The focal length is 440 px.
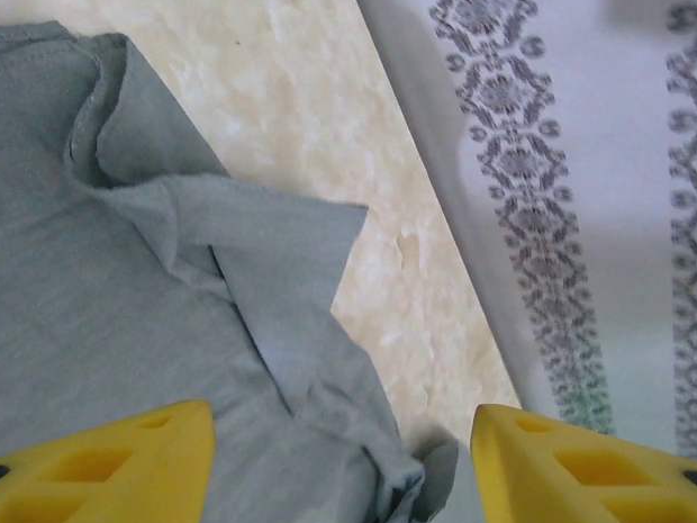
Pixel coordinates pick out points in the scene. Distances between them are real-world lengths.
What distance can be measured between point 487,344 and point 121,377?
395mm

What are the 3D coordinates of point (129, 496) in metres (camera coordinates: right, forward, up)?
(-0.030, 0.059, -0.032)

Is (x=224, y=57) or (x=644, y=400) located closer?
(x=224, y=57)

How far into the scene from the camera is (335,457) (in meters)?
0.345

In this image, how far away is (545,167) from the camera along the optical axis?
0.336m

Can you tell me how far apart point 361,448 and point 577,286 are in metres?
0.245

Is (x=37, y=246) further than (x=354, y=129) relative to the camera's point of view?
No

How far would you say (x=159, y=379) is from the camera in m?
0.246

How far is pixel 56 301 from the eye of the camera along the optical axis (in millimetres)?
206

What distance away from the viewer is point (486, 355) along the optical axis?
51.1cm

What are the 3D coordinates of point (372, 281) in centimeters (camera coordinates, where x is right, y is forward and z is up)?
(1.9, 35.7, -1.6)

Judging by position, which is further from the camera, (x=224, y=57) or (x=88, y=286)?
(x=224, y=57)

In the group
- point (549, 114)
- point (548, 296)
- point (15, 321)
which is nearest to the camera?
point (15, 321)

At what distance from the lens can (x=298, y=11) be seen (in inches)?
10.66

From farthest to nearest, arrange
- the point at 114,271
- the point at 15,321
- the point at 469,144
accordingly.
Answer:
1. the point at 469,144
2. the point at 114,271
3. the point at 15,321

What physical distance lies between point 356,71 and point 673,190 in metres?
0.226

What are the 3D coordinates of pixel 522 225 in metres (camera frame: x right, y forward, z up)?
(0.155, 0.396, 0.032)

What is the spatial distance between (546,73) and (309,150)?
0.161 m

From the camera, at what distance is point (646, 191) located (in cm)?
30.3

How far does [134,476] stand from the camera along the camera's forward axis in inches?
2.41

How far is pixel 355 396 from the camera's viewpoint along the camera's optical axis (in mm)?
339

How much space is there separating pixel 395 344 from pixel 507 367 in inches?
9.98

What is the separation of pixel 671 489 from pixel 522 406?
64.2cm
